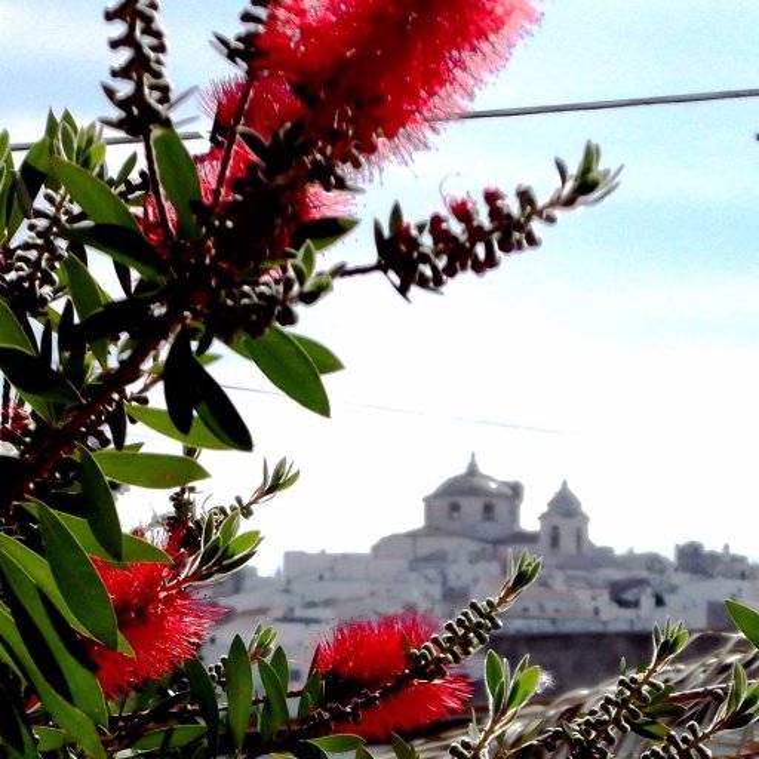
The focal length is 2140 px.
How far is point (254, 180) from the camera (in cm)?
72.3
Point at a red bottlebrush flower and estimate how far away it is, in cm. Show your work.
Position in the image: (380, 667)
Endpoints: (325, 641), (455, 713)
Apparent size = sqrt((455 - 325)^2 + (713 - 641)^2) = 149 px
True size ≈ 7.6 cm
Depth = focal length * true size / apparent size = 2140 * 7.6 / 149 = 109.2 cm
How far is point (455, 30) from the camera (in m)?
0.75
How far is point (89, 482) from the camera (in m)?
0.83
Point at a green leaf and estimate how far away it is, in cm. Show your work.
Position in the image: (77, 578)
Endpoints: (37, 503), (114, 648)
Apparent size = sqrt((114 - 37)^2 + (648 - 503)^2) = 164 px
True size ≈ 6.4 cm
Depth = focal length * true size / apparent size = 2140 * 6.4 / 164 = 83.5 cm
